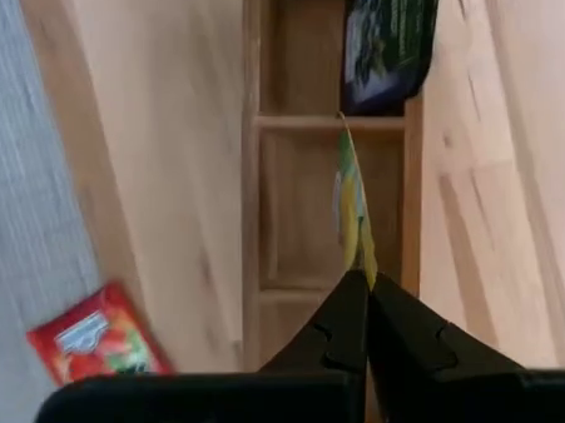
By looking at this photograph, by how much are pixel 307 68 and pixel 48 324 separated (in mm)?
212

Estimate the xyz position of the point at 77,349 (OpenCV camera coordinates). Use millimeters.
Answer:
(-120, 81, 251)

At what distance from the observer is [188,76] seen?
236 millimetres

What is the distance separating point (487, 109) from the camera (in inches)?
8.11

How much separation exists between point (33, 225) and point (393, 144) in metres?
0.215

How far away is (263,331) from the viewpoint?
185 millimetres

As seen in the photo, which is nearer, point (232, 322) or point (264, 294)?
point (264, 294)

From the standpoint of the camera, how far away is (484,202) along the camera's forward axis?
0.208 meters

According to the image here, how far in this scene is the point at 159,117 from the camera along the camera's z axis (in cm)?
24.0

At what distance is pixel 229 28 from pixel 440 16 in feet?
0.378

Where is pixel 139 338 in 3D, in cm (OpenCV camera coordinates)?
(-8.2, 7.4, 24.4)

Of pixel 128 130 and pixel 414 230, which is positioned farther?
pixel 128 130

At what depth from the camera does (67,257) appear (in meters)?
0.254

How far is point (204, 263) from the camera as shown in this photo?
23.8 cm

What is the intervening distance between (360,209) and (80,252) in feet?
0.645

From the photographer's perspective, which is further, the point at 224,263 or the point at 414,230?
the point at 224,263

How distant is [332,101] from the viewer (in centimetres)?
21.6

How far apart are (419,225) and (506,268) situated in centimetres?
7.4

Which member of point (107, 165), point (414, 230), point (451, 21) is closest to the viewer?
point (414, 230)

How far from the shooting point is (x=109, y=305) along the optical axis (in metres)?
0.247

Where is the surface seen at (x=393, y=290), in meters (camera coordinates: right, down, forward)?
(0.025, 0.018, 0.087)

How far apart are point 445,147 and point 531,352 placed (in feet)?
0.400

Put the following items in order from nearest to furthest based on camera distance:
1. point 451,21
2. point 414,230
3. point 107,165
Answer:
point 414,230 → point 451,21 → point 107,165
